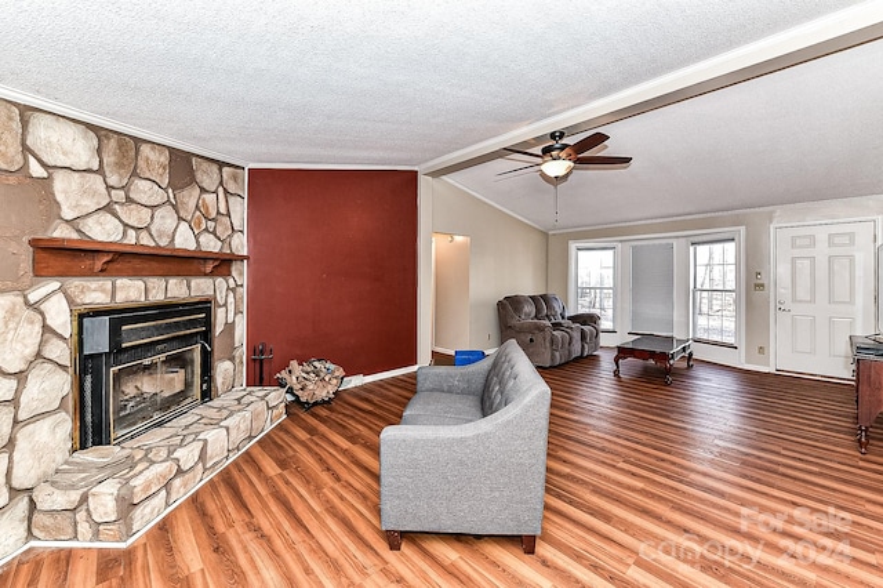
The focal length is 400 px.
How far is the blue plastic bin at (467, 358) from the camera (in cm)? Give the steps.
Edge pixels: (453, 357), (485, 357)
True size ≈ 35.9 cm
Size in pixels = 485 - 453 = 32 px
Distance = focal length · true size / size in pixels = 400 · 35.9 / 32 = 448.8 cm
